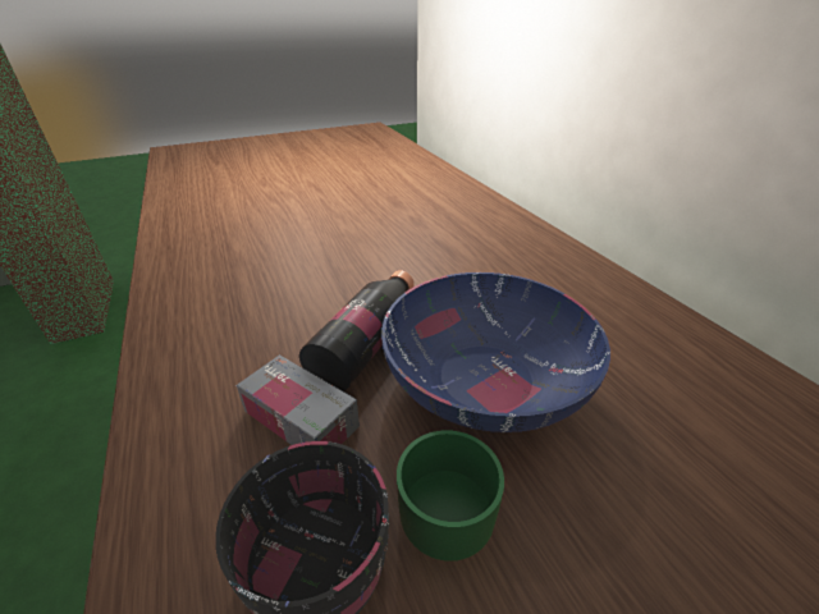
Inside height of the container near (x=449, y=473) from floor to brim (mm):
45
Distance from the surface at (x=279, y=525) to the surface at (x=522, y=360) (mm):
274
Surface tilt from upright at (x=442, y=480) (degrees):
90
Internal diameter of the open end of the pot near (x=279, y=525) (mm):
97
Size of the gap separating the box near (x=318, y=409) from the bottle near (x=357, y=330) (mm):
10
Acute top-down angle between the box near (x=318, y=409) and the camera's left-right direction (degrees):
36
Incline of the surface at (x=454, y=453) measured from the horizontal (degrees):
89
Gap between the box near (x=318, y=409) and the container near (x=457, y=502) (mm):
69
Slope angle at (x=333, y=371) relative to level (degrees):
90
